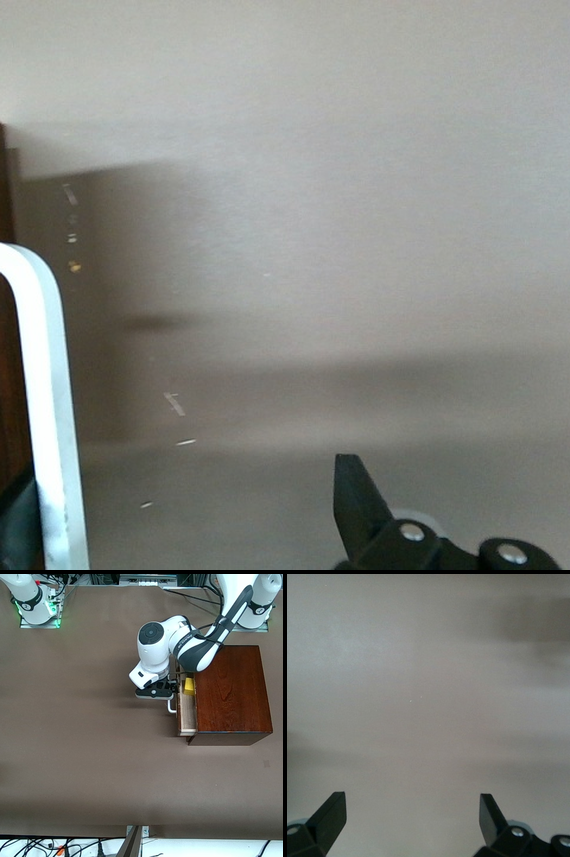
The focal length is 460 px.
how far left or right do the fingers have to go to be in line with the white handle at (43, 394)
I need it in cm. Left: 4.0 centimeters
I want to know how far the white handle at (43, 394) is from the camera. I need it in cm. 12.4 centimeters
In the wrist-mounted camera's picture, how far above or below the tool's aim does the white handle at (43, 394) appear (cm)? Up: 3.8 centimeters
